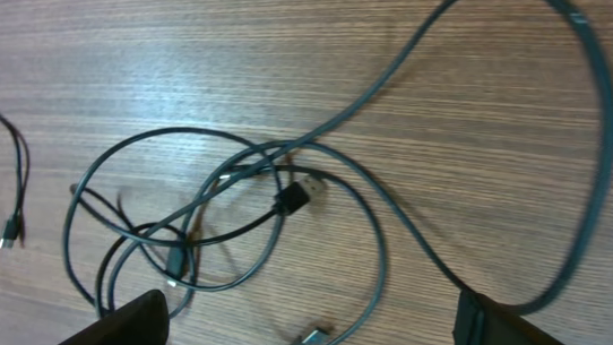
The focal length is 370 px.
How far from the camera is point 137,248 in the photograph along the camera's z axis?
10.77 inches

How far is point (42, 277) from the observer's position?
0.303 metres

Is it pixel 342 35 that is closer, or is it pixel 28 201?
pixel 342 35

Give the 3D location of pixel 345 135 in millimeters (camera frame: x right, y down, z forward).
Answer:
(24, -23, 224)

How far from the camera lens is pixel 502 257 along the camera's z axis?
199 mm

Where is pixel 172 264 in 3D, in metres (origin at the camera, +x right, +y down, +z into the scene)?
(-0.095, 0.065, 0.262)

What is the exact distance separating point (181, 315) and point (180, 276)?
0.028 meters

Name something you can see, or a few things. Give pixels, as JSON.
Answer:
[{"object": "thicker grey cord", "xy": [607, 131]}]

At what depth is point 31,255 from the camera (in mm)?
306

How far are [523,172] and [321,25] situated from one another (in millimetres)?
145

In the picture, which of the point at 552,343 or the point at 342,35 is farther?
the point at 342,35

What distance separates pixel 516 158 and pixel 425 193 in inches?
2.03

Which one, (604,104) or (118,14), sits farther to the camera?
(118,14)

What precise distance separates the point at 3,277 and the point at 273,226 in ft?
0.832

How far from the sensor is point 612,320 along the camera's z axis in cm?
18.4

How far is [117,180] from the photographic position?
277 millimetres

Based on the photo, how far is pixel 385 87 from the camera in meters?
0.217

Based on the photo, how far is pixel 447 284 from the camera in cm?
20.8
